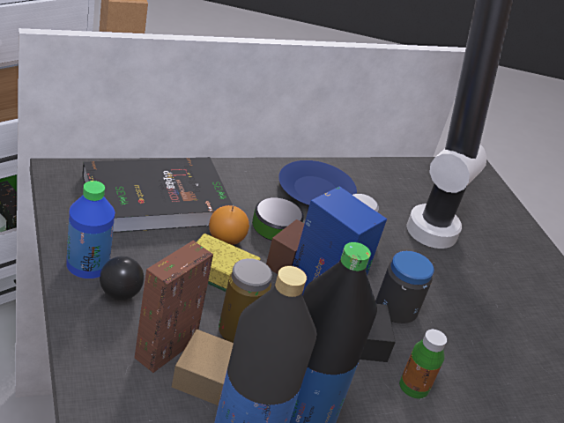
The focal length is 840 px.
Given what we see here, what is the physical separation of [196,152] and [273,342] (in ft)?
3.159

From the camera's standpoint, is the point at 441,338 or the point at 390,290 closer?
the point at 441,338

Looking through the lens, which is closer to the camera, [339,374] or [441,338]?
[339,374]

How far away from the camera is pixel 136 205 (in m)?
1.368

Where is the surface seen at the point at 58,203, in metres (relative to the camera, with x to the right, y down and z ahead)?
(-0.372, -0.014, 1.383)

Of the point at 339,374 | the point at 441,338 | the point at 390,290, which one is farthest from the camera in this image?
the point at 390,290

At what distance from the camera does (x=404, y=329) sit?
1.310m

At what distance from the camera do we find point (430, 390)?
1.218 metres

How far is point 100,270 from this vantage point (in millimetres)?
1258

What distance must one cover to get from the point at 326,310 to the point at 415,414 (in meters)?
0.319

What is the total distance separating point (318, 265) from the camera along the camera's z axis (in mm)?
1274

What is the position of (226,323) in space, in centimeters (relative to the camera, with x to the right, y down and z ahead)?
(-8.0, 16.0, 119.3)

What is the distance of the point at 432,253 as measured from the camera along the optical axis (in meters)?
1.479

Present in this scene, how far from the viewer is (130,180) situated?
1.419 metres

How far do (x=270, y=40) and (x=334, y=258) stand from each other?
615 mm

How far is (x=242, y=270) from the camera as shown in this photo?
1156 millimetres

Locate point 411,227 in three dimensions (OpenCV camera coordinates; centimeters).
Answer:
(23.1, 2.9, 149.7)

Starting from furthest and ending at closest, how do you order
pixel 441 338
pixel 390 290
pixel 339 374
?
1. pixel 390 290
2. pixel 441 338
3. pixel 339 374

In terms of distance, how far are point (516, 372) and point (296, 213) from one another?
1.430 feet

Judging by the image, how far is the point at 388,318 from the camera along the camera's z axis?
125.4cm

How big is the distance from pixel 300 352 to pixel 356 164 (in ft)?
2.657

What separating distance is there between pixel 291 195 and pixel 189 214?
0.688 ft
